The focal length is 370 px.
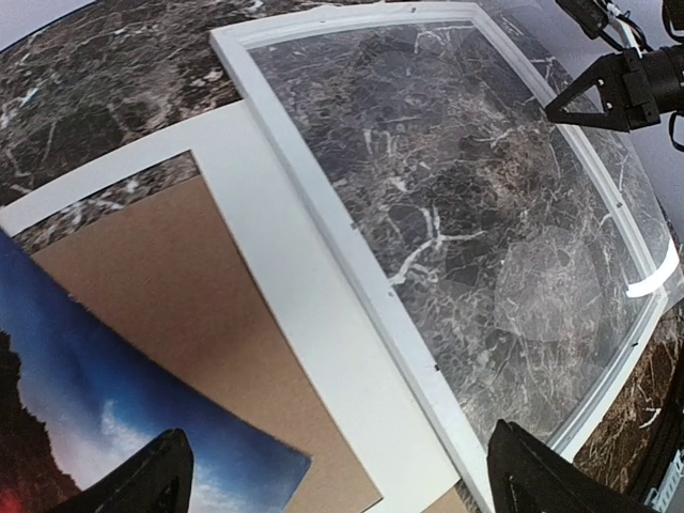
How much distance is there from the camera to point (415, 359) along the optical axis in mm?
216

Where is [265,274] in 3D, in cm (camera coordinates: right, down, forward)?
(-3.9, 0.9, 21.2)

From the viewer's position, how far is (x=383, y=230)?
0.798 ft

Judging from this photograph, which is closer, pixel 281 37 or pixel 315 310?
pixel 315 310

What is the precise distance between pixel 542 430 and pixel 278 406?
0.664ft

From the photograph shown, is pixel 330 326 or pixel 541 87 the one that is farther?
pixel 541 87

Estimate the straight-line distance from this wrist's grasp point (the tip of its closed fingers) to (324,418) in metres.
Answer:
0.11

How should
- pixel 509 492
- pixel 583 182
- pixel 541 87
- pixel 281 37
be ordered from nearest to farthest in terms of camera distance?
pixel 509 492 < pixel 281 37 < pixel 583 182 < pixel 541 87

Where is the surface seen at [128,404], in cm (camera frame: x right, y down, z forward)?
(-11.2, 8.1, 17.0)

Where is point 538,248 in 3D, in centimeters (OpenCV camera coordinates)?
(17.4, -0.8, 27.8)

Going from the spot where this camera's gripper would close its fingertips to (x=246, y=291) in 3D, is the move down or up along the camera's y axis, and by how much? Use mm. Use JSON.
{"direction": "up", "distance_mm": 35}

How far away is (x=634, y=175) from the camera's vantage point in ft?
1.24

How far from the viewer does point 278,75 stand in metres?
0.26

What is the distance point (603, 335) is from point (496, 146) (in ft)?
0.67

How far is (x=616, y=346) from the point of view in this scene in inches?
10.85

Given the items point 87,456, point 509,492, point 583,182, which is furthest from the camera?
point 583,182

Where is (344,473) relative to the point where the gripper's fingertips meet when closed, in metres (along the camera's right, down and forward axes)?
(0.004, 0.071, 0.096)

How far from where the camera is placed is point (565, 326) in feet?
0.86

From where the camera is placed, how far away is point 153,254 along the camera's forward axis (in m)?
0.20

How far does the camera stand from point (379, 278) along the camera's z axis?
0.743ft

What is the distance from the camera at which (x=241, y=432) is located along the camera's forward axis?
18.2 cm

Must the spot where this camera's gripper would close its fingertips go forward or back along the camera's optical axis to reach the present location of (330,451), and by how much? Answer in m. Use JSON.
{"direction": "forward", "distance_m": 0.098}

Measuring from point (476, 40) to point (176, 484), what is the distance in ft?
1.54

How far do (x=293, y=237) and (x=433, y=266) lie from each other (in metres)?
0.10

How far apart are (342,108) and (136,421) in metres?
0.26

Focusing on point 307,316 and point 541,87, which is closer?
point 307,316

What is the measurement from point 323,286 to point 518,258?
16.4 cm
